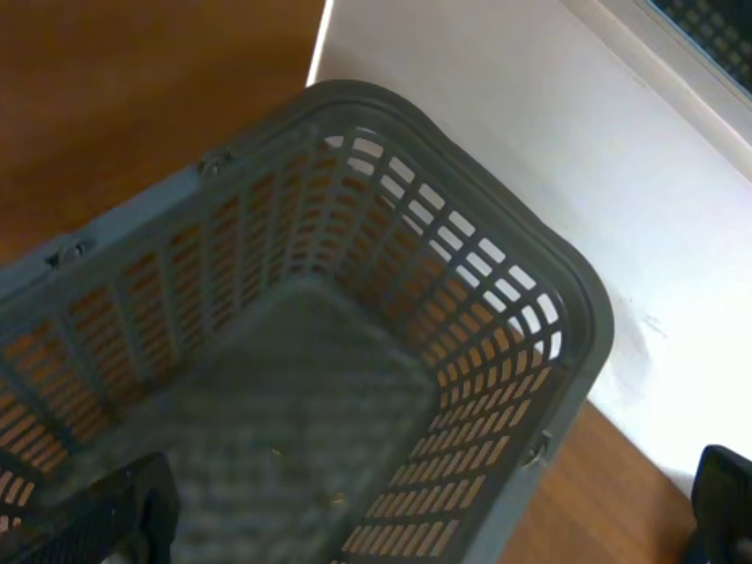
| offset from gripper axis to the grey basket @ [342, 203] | 9.4 cm left, 7.4 cm down |
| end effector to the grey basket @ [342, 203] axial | 42.3 cm |
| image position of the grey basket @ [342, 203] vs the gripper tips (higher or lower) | higher |
